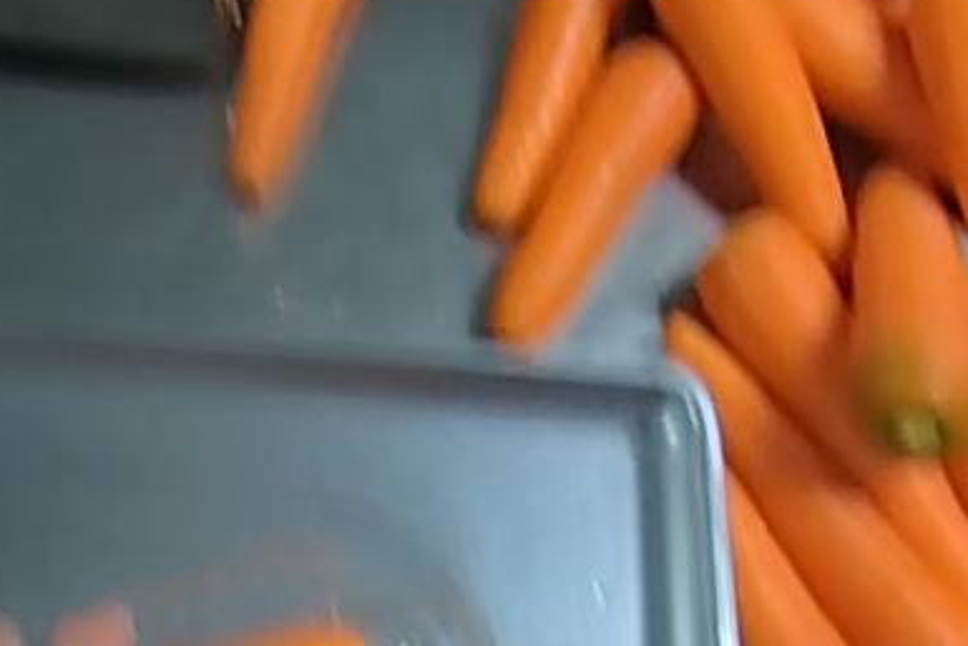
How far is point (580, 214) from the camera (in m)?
0.565
